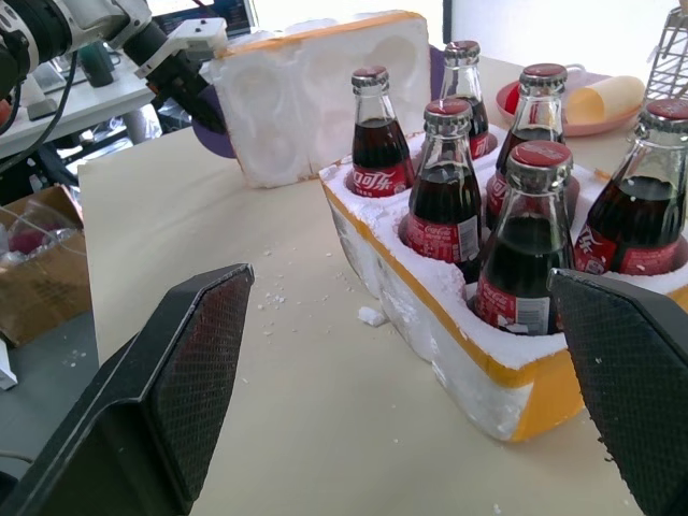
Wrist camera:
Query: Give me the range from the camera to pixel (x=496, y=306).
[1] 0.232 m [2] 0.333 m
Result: 1
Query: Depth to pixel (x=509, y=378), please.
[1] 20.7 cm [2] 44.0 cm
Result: 1
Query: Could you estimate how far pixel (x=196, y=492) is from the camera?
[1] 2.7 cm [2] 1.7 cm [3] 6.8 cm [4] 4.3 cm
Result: 3
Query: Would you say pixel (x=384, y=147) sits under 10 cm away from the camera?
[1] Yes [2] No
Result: 2
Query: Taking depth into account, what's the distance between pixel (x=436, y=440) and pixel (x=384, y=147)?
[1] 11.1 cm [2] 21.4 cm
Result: 2
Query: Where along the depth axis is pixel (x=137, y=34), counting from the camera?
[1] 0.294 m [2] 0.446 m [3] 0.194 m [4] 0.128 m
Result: 2
